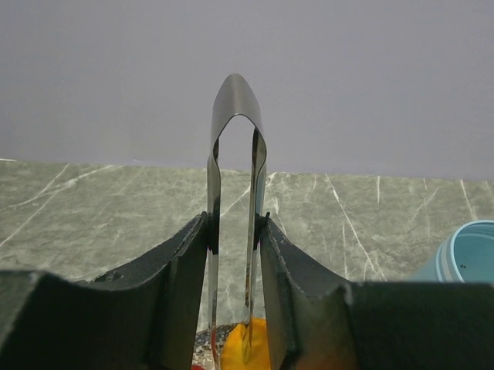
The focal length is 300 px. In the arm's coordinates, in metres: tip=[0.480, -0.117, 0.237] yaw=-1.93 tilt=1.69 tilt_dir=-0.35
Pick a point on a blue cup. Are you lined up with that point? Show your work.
Blue cup: pixel (464, 258)
Spot straight below the gripper: (221, 363)
Offset right in the image ≈ 0.225 m
Offset up in the image ≈ 0.066 m
Image right, in the arm's axes = (cos(yaw), sin(yaw)) = (cos(-1.93), sin(-1.93)) = (-0.352, -0.936)
Image up, in the arm's axes = (-sin(yaw), cos(yaw)) = (0.936, -0.352)
Move = offset right · image right + offset up · image up = 0.225 · (-0.352, -0.936) + 0.066 · (0.936, -0.352) = (-0.017, -0.234) m
New position = tip + move = (0.480, -0.117) + (-0.017, -0.234) = (0.463, -0.351) m
Length of the move = √((-0.017)² + (-0.234)²) = 0.235 m
Lined up (within 0.02 m)? 0.235 ≥ 0.02, so no
